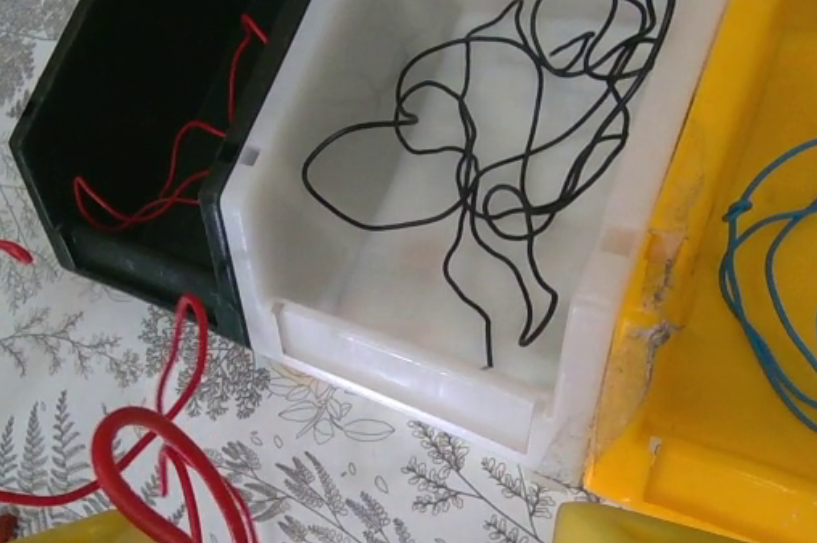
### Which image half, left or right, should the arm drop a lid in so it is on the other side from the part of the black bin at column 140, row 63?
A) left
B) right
B

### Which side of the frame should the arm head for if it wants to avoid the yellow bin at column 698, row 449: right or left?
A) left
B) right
A

